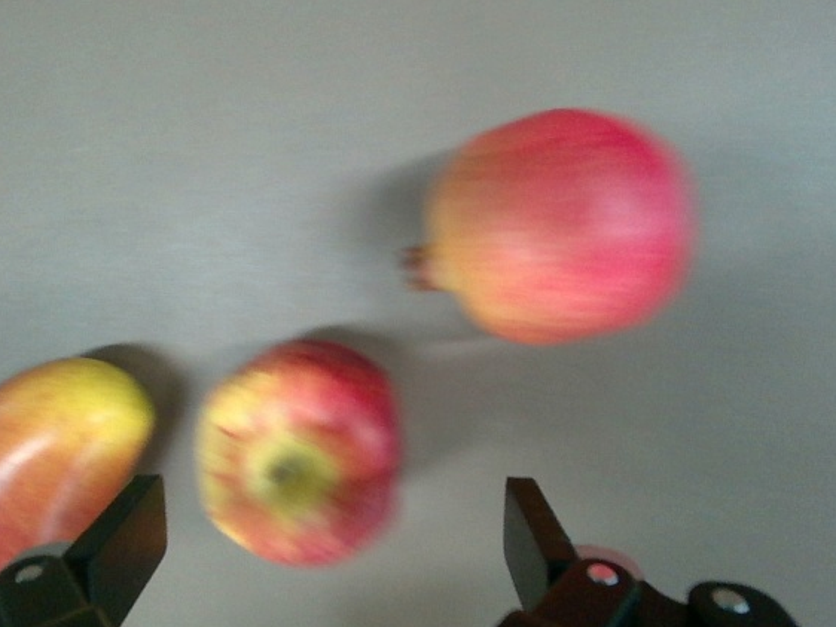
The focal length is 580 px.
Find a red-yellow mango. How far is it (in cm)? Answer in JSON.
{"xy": [24, 471], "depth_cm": 19.4}
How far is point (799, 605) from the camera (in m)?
0.230
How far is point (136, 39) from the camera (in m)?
0.229
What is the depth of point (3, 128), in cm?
23.7
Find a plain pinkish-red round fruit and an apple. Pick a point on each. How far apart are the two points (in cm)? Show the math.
Plain pinkish-red round fruit: at (561, 226), depth: about 15.2 cm
Apple: at (298, 471), depth: about 17.2 cm
Offset across the image: about 10.1 cm
Depth offset = 17.2 - 15.2 = 2.0 cm
Straight-line distance = sqrt(offset across the image^2 + depth offset^2) = sqrt(10.1^2 + 2.0^2) = 10.3 cm
